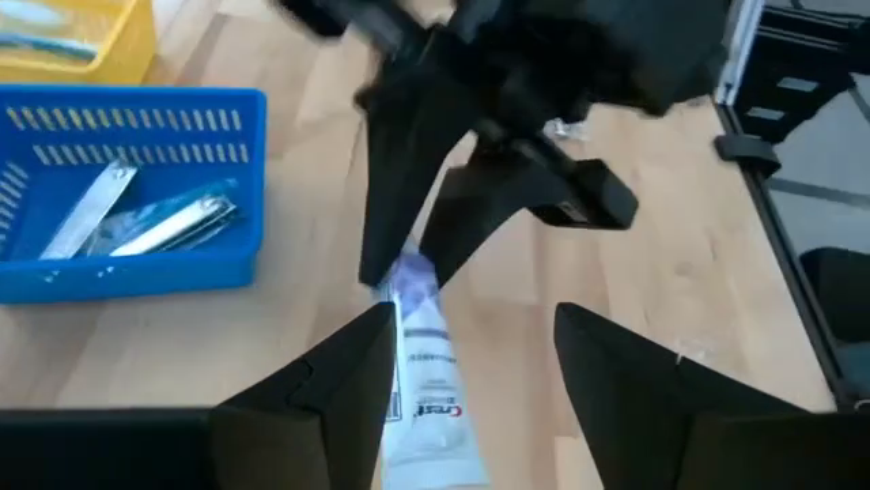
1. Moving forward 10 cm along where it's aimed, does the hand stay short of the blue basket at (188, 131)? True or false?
true
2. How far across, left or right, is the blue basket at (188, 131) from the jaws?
6 in left
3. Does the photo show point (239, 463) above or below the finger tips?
below
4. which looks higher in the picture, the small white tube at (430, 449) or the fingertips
the fingertips
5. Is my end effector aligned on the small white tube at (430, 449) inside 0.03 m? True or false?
false
